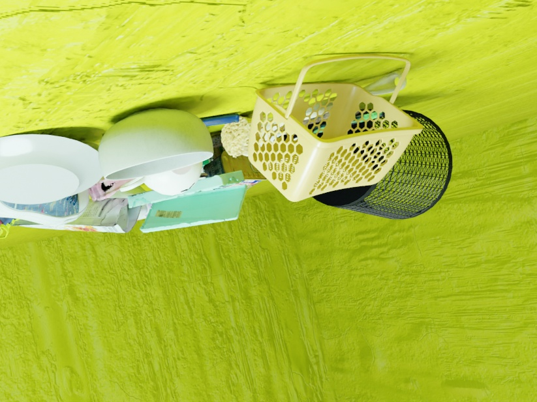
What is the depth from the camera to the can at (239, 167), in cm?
99.5
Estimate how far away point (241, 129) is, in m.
0.805
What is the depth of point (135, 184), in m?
0.971
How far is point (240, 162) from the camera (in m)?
1.143
